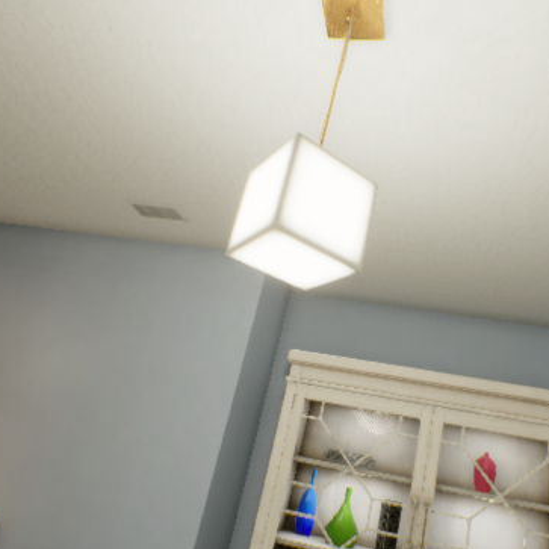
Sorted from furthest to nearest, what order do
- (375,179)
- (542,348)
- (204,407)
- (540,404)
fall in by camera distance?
1. (542,348)
2. (204,407)
3. (540,404)
4. (375,179)

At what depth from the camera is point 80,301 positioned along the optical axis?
289cm

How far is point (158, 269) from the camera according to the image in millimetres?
2856

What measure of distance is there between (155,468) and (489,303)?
1945mm

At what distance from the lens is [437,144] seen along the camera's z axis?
156 centimetres

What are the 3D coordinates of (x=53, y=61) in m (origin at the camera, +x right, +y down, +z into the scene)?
(-0.68, -0.66, 1.74)

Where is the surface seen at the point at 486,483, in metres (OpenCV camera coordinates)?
(1.02, 1.01, 2.13)

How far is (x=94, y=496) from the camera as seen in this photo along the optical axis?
2.39 m

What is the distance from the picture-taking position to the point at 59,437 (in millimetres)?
2573

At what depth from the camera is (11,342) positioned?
289 centimetres

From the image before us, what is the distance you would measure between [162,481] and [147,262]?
121 cm

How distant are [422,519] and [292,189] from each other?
69.1 inches

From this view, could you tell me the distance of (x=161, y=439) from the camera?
2429mm

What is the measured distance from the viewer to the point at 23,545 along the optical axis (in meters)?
2.38

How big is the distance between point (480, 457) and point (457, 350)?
2.31 ft

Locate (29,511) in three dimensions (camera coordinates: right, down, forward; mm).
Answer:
(-1180, 1172, 2447)

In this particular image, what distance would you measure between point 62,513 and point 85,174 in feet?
5.29

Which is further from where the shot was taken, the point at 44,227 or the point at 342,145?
the point at 44,227

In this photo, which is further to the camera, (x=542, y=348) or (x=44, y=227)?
(x=44, y=227)

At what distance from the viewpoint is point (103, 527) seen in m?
2.32

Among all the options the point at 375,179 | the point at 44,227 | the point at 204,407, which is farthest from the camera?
the point at 44,227

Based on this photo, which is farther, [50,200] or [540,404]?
[50,200]

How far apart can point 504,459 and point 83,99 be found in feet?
8.11
